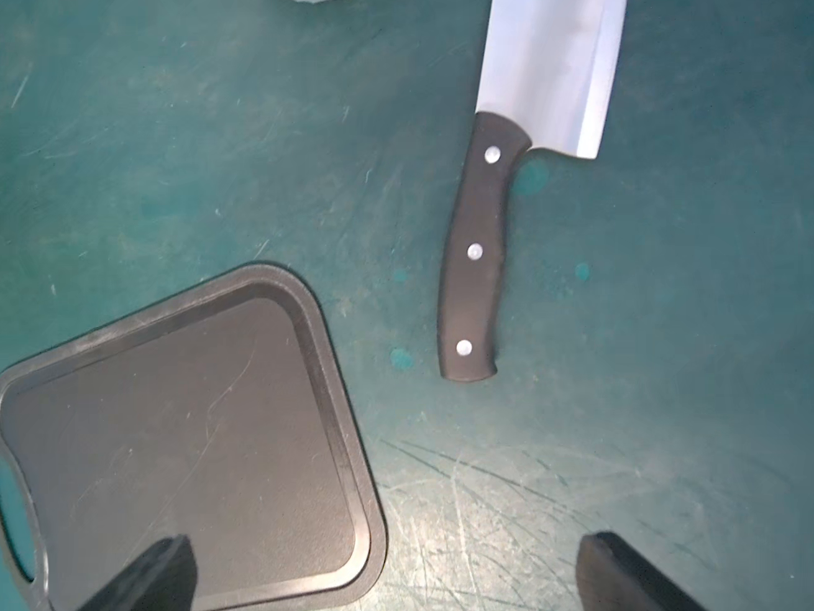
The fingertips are fifteen centimetres off the table.
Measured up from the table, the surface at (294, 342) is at zero centimetres.
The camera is twenty-four centimetres above the table.
